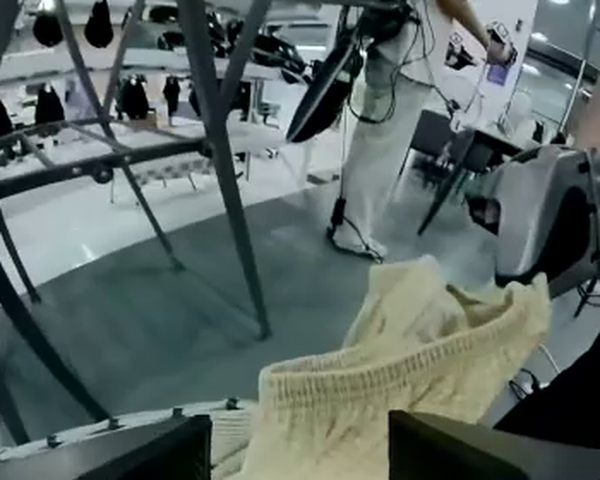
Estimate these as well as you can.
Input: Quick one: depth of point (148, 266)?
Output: Looking through the camera, point (148, 266) is about 0.89 m away.
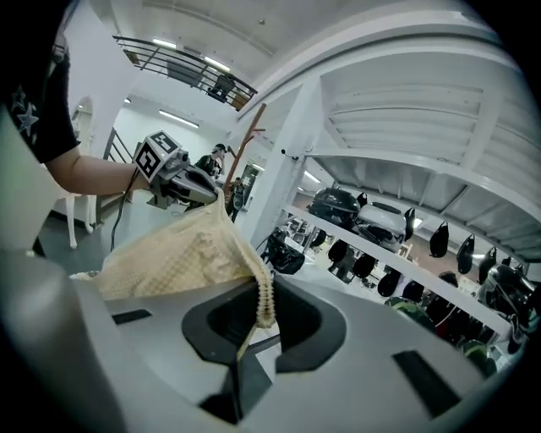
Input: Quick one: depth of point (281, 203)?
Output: Looking through the camera, point (281, 203) is about 0.95 m away.
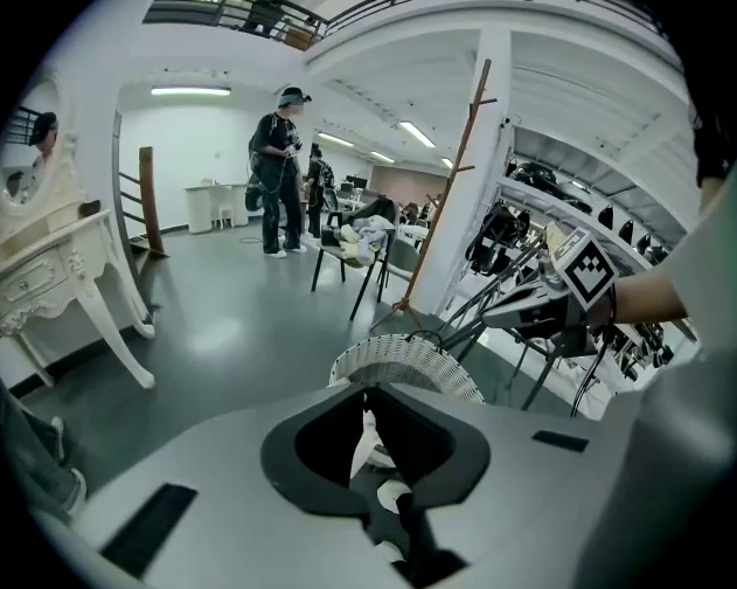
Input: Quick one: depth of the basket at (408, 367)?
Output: Looking through the camera, the basket at (408, 367) is about 0.66 m away.
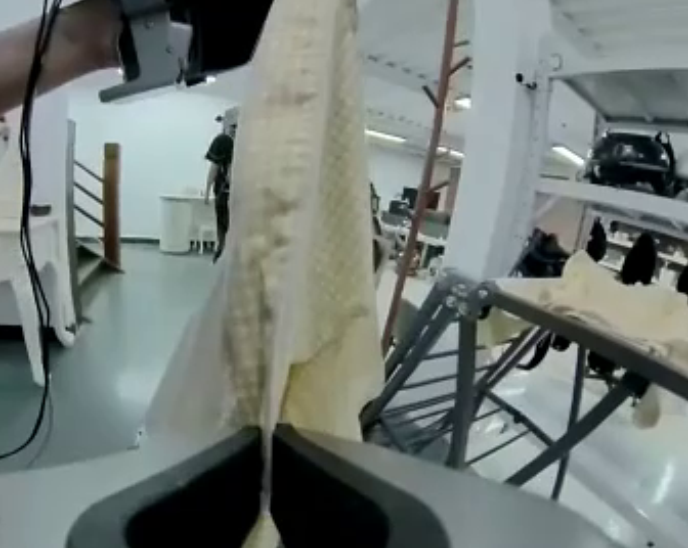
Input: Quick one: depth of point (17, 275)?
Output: Looking through the camera, point (17, 275) is about 0.87 m away.
